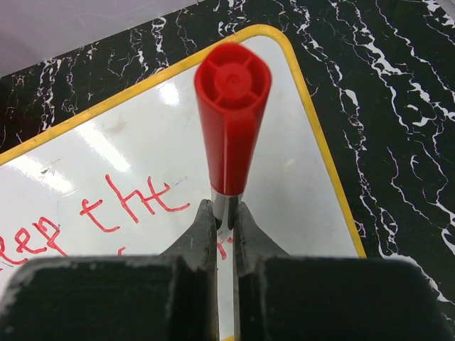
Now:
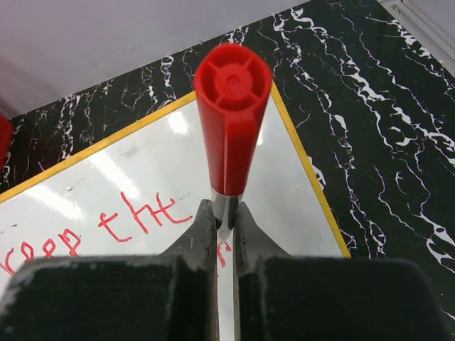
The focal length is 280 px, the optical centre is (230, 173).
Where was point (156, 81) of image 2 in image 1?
[147, 45]
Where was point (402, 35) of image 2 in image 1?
[424, 0]
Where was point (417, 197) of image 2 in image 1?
[433, 183]
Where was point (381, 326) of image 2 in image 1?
on the gripper
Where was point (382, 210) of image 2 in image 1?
[395, 197]
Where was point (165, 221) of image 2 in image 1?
[158, 209]
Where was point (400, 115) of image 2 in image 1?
[418, 92]
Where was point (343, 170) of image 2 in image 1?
[353, 151]
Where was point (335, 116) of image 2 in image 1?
[346, 91]
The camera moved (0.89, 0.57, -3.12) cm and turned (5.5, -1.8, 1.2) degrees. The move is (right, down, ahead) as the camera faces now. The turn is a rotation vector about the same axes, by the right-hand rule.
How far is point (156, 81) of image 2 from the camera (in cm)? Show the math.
In image 1: (147, 45)
Lens distortion: small
With the camera's turn undone = (147, 45) rotated by (-5.5, 1.8, -1.2) degrees = (157, 79)
Parallax in y = 79 - 81 = -2 px, too small to triangulate
Depth by eye ≈ 51.2 cm
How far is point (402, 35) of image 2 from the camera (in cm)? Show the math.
In image 1: (424, 0)
Lens distortion: small
With the camera's turn undone = (424, 0) rotated by (-5.5, 1.8, -1.2) degrees = (423, 28)
Parallax in x = 423 - 402 = 21 px
Pixels from centre = 423 - 230 = 193 px
Depth = (focal length × move right - pixels from centre × move ahead) / parallax = (280 × 0.89 - 193 × (-3.12)) / 21 = (249.2 - (-602.16)) / 21 = 851.36 / 21 = 40.5 cm
